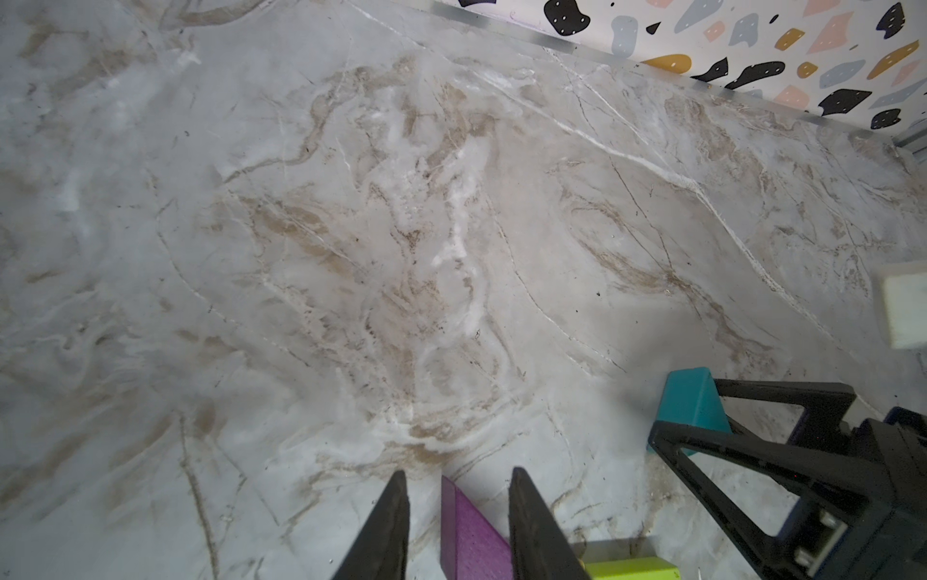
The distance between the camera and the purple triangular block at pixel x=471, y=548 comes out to 14.5 centimetres.
